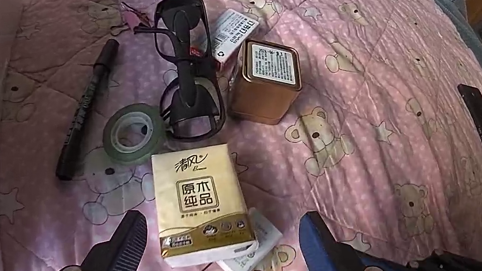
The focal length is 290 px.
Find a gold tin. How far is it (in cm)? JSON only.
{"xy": [267, 82], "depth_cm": 20.5}
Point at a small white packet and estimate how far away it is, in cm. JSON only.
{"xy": [234, 33], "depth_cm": 26.7}
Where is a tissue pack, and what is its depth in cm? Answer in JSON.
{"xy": [202, 205], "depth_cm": 16.5}
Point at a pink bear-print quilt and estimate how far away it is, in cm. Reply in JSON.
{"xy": [354, 66], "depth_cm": 30.9}
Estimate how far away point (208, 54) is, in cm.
25.0
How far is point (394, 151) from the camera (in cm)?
26.0
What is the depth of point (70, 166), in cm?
18.8
